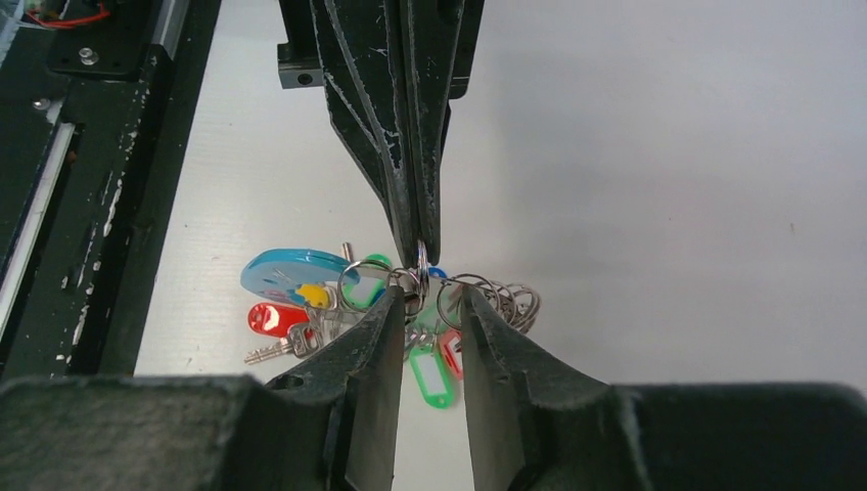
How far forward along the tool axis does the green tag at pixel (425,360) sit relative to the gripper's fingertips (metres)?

Roughly 0.049 m

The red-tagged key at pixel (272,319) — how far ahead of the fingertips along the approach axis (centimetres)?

Roughly 7.4 cm

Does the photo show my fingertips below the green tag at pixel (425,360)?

No

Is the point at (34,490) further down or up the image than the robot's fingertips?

Down

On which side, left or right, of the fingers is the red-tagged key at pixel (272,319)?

Left

